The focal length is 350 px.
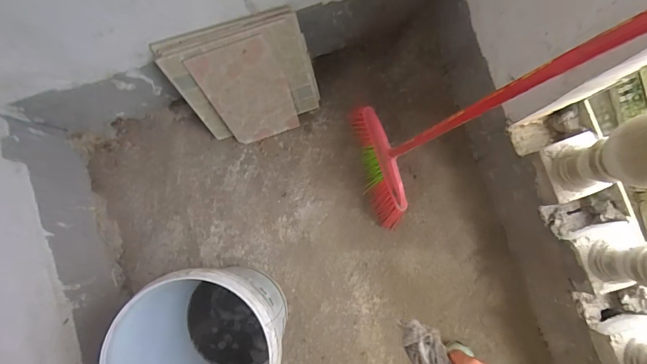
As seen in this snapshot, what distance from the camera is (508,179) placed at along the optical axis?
2.850 feet

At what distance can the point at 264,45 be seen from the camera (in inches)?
31.39

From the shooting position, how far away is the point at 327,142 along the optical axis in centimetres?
103.0

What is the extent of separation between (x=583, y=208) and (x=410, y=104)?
20.30 inches

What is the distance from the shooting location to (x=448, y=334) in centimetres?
95.4

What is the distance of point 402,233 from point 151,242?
0.729 metres

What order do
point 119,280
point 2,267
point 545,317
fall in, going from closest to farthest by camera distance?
point 2,267 → point 545,317 → point 119,280

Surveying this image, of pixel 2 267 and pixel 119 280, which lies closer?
pixel 2 267

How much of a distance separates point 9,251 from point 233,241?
46.9cm

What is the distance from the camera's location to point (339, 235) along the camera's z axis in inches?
39.29

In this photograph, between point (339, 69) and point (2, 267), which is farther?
point (339, 69)

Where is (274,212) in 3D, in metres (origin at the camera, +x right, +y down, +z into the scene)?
(-0.137, 0.089, 1.018)

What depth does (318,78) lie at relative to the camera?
107.5cm

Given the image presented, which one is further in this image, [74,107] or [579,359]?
[74,107]

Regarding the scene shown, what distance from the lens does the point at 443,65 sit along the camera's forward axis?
1.016 metres

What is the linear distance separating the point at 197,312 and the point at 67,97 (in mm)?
626

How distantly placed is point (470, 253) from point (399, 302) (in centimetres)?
24.4

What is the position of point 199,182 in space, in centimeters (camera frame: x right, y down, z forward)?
(-35.9, 0.2, 104.9)

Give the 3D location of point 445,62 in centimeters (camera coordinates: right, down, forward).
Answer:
(35.5, -34.5, 101.5)

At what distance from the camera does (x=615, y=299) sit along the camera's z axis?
739 mm

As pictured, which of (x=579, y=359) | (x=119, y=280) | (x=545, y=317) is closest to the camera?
(x=579, y=359)

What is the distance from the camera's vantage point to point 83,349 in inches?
32.41

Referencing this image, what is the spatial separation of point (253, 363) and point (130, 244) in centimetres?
50.3
